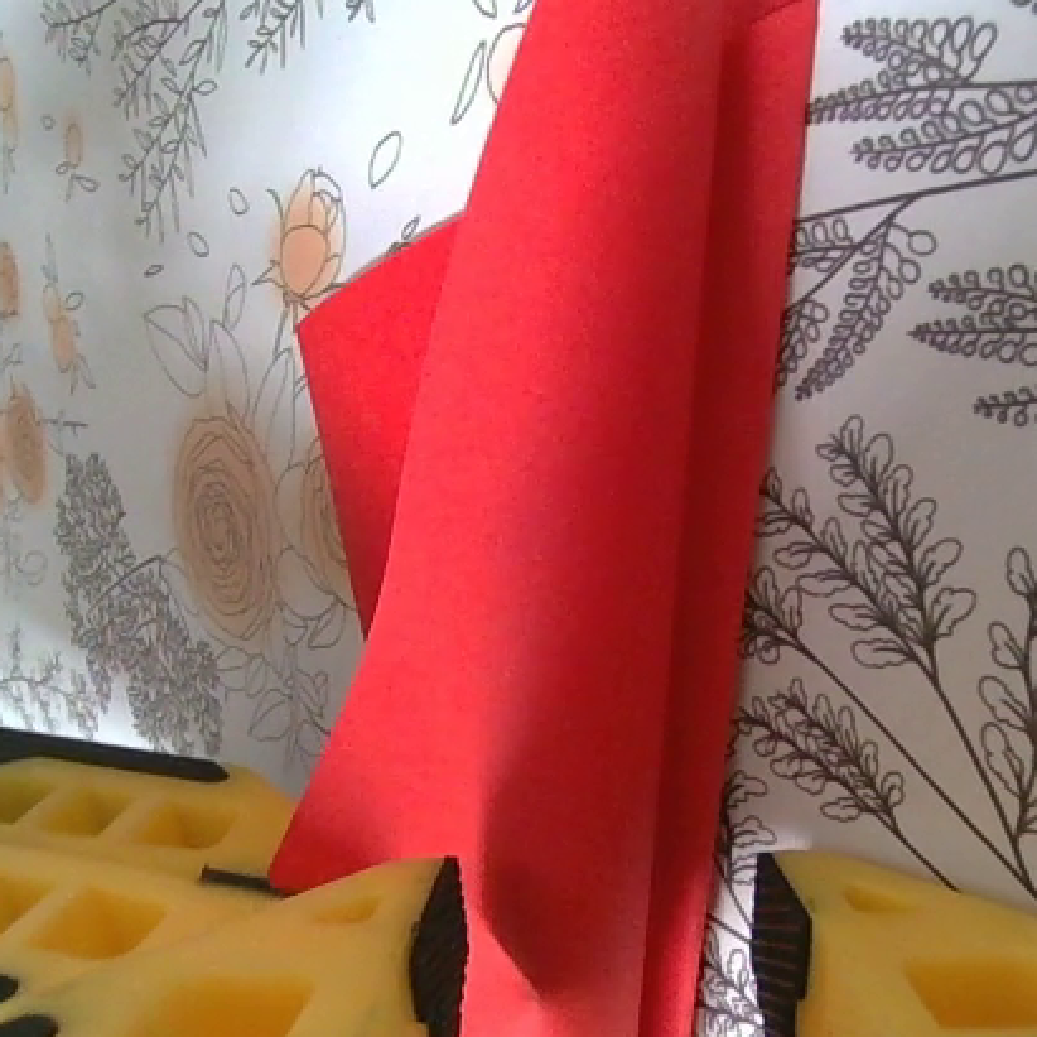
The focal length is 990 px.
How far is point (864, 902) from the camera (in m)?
0.08
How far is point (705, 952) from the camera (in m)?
0.10
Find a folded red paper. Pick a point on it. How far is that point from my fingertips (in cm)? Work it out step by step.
Where the fingertips would meet: pixel (612, 899), depth ≈ 9.3 cm
Folded red paper: pixel (594, 503), depth ≈ 8.3 cm
Forward = object depth - fingertip depth = 8.3 - 9.3 = -1.0 cm
Right of the fingertips ≈ -0.2 cm
Down from the fingertips ≈ -3.7 cm
Straight-line distance = sqrt(forward^2 + right^2 + down^2) = sqrt((-1.0)^2 + (-0.2)^2 + (-3.7)^2) = 3.8 cm
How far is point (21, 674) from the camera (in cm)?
26.9
